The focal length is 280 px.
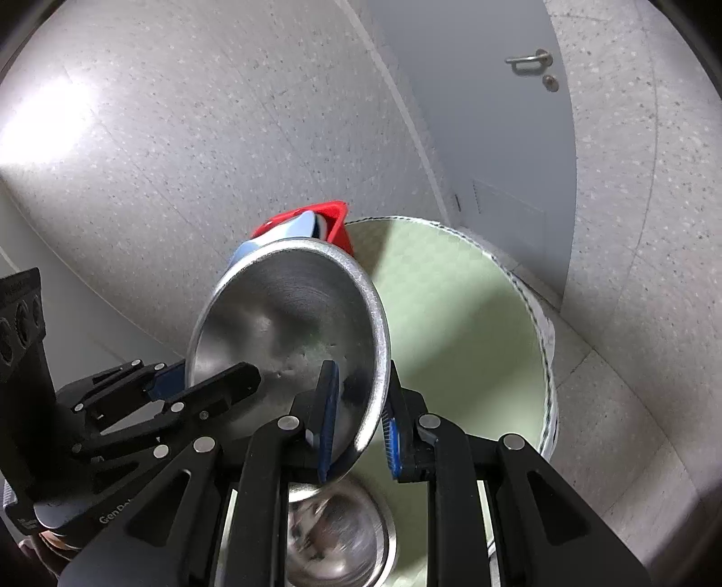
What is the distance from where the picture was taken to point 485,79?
0.639 meters

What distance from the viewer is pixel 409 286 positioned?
0.347 m

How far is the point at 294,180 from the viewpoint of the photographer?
3.959ft

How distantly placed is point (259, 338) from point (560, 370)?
3.977ft

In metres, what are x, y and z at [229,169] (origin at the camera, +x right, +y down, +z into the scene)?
(-0.569, -0.563, 1.052)

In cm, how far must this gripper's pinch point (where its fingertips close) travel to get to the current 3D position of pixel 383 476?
16.4

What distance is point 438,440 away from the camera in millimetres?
72

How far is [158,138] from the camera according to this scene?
81.7 cm

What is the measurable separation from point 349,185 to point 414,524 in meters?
1.373

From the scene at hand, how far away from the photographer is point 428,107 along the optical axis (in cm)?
104.8

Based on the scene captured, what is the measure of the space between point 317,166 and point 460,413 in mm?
1248

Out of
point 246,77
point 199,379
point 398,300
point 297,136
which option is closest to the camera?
point 199,379

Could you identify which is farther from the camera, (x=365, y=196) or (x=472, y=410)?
(x=365, y=196)

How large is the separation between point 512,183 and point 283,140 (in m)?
0.996

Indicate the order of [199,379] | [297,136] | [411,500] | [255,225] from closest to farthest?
[199,379] < [411,500] < [297,136] < [255,225]

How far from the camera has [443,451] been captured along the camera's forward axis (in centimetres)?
6.7

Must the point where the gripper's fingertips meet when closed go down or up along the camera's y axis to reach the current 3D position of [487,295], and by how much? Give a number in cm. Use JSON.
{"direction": "up", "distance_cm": 3.7}

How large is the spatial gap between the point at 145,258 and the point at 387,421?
4.917ft

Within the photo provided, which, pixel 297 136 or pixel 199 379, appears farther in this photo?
pixel 297 136

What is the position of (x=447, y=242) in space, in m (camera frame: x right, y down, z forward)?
(0.120, -0.072, 0.357)

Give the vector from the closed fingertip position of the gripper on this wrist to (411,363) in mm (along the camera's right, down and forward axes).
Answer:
(55, 35, 155)

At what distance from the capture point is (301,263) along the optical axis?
0.139 meters

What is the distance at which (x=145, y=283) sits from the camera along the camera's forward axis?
1.168 m

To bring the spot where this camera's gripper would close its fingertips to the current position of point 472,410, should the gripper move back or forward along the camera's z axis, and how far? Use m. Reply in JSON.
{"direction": "forward", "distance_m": 0.094}

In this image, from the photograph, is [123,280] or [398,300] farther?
[123,280]

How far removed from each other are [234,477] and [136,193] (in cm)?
138.7

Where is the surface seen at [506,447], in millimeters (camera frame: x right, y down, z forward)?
(45, 46, 66)
